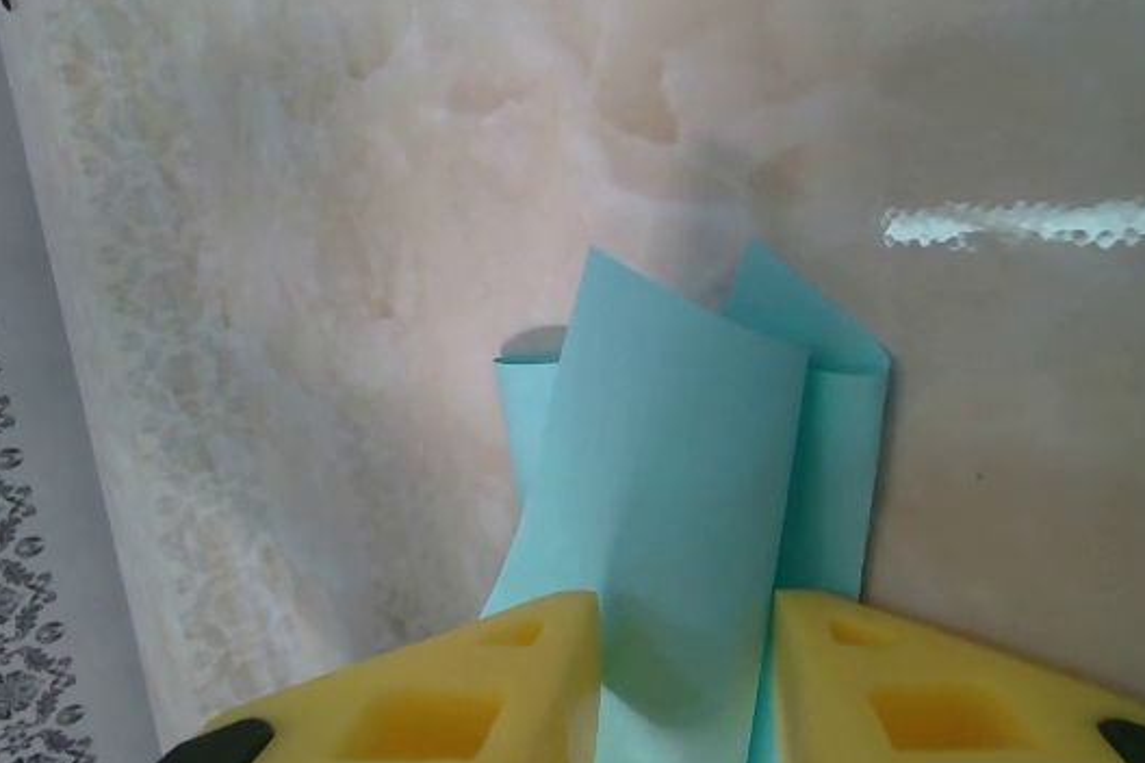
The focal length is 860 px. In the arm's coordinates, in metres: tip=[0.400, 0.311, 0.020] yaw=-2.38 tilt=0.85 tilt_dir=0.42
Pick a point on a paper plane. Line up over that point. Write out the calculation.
Paper plane: at (684, 430)
Spot straight below the gripper: (689, 630)
Error right in the picture ~ 0.002 m
Error up in the picture ~ 0.023 m
Picture right, in the arm's axes = (cos(yaw), sin(yaw)) = (cos(-2.38), sin(-2.38)) = (-0.724, -0.690)
Picture up, in the arm's axes = (-sin(yaw), cos(yaw)) = (0.690, -0.724)
Move = error right * picture right + error up * picture up = 0.002 * (-0.724, -0.690) + 0.023 * (0.690, -0.724) = (0.014, -0.018) m
Goal = tip + move = (0.400, 0.311) + (0.014, -0.018) = (0.414, 0.293) m
Length of the move = sqrt(0.014**2 + (-0.018)**2) = 0.023 m
Lined up before moving (within 0.02 m)? 0.023 >= 0.02, so no
